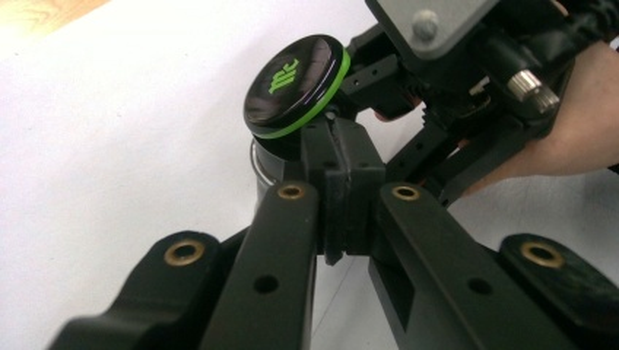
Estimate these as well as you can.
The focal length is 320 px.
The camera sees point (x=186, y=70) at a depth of 0.26 metres.
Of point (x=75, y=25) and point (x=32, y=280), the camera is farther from point (x=75, y=25).
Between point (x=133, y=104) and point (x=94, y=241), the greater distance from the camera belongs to point (x=133, y=104).
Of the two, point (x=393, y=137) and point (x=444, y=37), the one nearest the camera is point (x=444, y=37).
